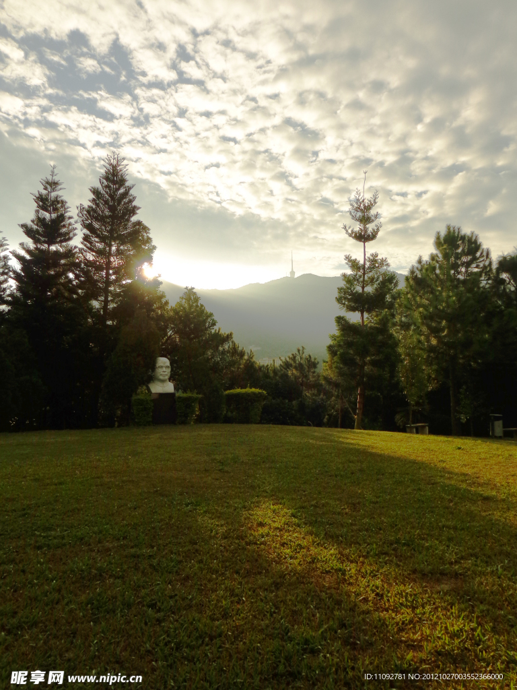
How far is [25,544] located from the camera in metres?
3.11

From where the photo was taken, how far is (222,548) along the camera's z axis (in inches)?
121

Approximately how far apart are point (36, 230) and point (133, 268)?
4.25m

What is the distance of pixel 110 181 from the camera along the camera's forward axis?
58.1 feet

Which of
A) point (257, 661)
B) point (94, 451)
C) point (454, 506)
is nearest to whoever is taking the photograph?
point (257, 661)

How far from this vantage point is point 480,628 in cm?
213

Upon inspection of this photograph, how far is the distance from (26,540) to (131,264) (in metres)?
16.6

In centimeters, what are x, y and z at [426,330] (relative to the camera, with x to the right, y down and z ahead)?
(705, -61, 1599)

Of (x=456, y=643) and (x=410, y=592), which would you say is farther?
(x=410, y=592)

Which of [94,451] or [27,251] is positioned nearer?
[94,451]

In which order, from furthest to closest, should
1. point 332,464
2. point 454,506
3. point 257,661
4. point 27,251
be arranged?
point 27,251 → point 332,464 → point 454,506 → point 257,661

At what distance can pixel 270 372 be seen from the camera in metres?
31.8

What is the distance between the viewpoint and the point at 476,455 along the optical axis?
7477 mm

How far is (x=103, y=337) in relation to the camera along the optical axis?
618 inches

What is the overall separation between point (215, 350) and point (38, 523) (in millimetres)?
18468

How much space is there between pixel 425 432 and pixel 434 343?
369cm

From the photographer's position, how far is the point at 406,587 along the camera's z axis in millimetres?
2535

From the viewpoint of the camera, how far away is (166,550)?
10.00 feet

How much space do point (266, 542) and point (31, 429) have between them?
44.5 feet

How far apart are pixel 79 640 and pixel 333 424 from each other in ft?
90.3

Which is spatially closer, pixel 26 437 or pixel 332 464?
pixel 332 464

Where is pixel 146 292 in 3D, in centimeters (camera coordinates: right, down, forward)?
(-516, -240, 1755)

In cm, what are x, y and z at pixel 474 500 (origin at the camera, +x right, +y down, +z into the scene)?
(249, 178, 438)
